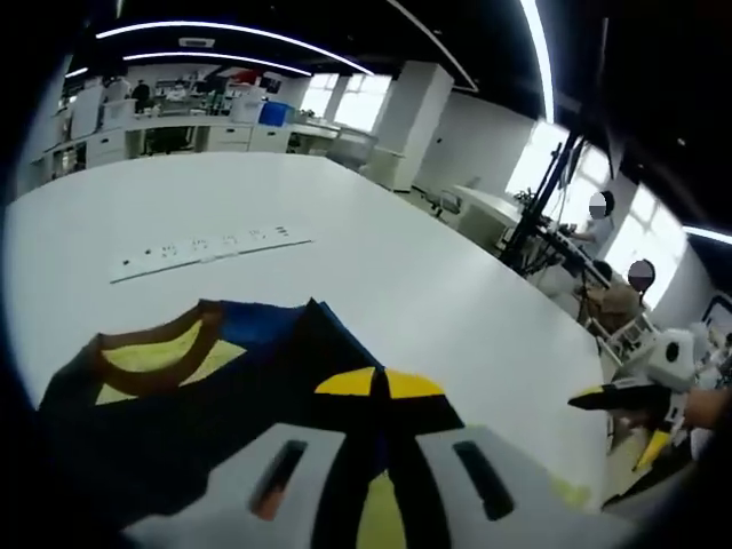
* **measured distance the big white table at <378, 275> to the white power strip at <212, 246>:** 22.8 centimetres
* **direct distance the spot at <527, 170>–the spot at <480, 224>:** 267.1 centimetres
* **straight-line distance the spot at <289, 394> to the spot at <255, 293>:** 11.6 centimetres
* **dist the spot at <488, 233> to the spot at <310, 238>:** 261.2 centimetres
